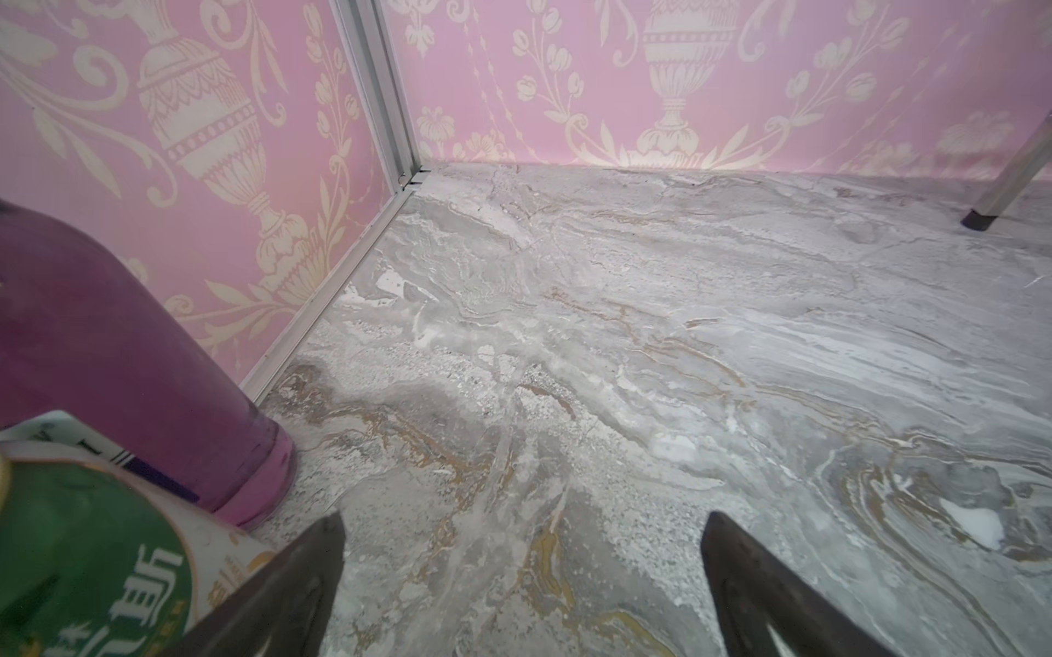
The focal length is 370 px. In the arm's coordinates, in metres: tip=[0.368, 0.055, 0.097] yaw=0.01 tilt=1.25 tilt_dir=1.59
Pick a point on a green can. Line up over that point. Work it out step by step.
Green can: pixel (85, 557)
Going straight down, the gripper lands at: (528, 608)
Error right in the image ≈ -0.104 m
Error up in the image ≈ -0.004 m
Image right, in the arm's axes = (cos(yaw), sin(yaw)) = (cos(0.01), sin(0.01)) = (1.000, 0.010)
Image up, in the arm's axes = (-sin(yaw), cos(yaw)) = (-0.010, 1.000)
Move = error right · image right + error up · image up = -0.104 · (1.000, 0.010) + (-0.004) · (-0.010, 1.000) = (-0.104, -0.005) m
Target = tip + move = (0.368, 0.055) + (-0.104, -0.005) = (0.264, 0.050) m
Distance to move = √((-0.104)² + (-0.005)²) = 0.104 m
Lined up already (within 0.02 m)? 0.104 ≥ 0.02, so no
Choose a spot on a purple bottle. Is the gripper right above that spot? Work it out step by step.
Purple bottle: pixel (114, 370)
Going straight down, the gripper lands at: (528, 608)
Error right in the image ≈ -0.131 m
Error up in the image ≈ 0.045 m
Image right, in the arm's axes = (cos(yaw), sin(yaw)) = (cos(0.01), sin(0.01)) = (1.000, 0.010)
Image up, in the arm's axes = (-sin(yaw), cos(yaw)) = (-0.010, 1.000)
Move = error right · image right + error up · image up = -0.131 · (1.000, 0.010) + 0.045 · (-0.010, 1.000) = (-0.131, 0.044) m
Target = tip + move = (0.368, 0.055) + (-0.131, 0.044) = (0.237, 0.099) m
Distance to move = √((-0.131)² + 0.044²) = 0.138 m
Lined up (within 0.02 m)? 0.138 ≥ 0.02, so no
